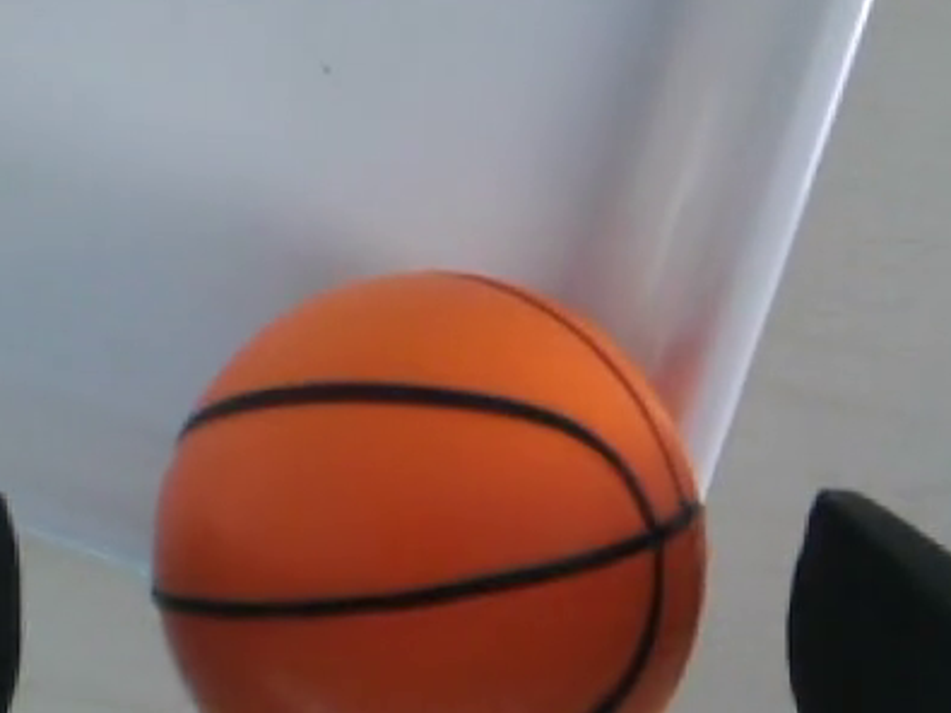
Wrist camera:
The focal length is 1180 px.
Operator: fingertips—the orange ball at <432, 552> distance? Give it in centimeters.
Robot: 1.6
